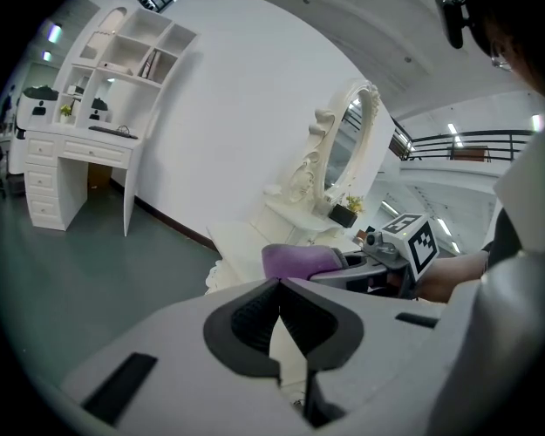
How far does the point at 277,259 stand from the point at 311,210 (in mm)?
384

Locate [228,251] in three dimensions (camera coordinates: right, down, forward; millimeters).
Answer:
(-84, 65, 244)

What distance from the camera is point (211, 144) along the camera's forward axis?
1.062m

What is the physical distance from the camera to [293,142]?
109.2cm

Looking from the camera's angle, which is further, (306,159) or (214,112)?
(214,112)

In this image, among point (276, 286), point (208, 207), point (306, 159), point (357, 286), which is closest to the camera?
point (276, 286)

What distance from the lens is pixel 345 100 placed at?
316 mm

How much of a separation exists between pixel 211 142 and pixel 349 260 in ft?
4.425

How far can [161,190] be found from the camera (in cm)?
114.2

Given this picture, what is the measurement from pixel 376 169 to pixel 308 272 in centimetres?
136.0

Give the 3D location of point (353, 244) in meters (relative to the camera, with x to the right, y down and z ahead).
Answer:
(0.603, 0.202, 0.878)

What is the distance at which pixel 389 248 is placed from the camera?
149mm

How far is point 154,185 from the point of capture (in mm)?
1118

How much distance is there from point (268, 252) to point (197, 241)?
1.369m

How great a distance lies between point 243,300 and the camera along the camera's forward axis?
0.069 m

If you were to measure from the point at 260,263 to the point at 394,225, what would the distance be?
9.76 inches

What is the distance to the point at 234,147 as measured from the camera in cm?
109.2

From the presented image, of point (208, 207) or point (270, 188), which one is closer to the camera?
point (270, 188)

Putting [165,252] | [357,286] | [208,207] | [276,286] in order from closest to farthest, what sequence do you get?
[276,286] < [357,286] < [165,252] < [208,207]

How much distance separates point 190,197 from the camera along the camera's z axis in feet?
3.911

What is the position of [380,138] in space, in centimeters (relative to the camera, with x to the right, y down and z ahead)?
(95.6, -70.5, 84.9)

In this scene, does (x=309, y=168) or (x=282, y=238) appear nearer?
(x=282, y=238)

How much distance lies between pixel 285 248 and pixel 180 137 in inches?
57.66
